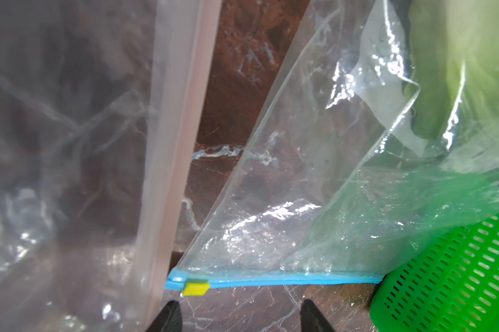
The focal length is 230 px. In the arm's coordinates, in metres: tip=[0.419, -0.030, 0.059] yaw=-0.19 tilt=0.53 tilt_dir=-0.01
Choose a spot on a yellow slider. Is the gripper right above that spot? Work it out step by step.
Yellow slider: at (195, 288)
Going straight down, the gripper lands at: (206, 253)
Offset right in the image ≈ -0.009 m
Offset up in the image ≈ -0.016 m
Image right, in the arm's axes = (cos(yaw), sin(yaw)) = (cos(-0.19), sin(-0.19)) = (0.982, -0.189)
Image up, in the arm's axes = (-sin(yaw), cos(yaw)) = (0.189, 0.982)
Move = offset right × image right + offset up × image up = -0.009 × (0.982, -0.189) + (-0.016) × (0.189, 0.982) = (-0.012, -0.014) m
New position = tip + move = (0.419, -0.030) + (-0.012, -0.014) = (0.407, -0.044) m
Length of the move = √((-0.012)² + (-0.014)²) = 0.018 m
Lined up (within 0.02 m)? 0.018 < 0.02, so yes
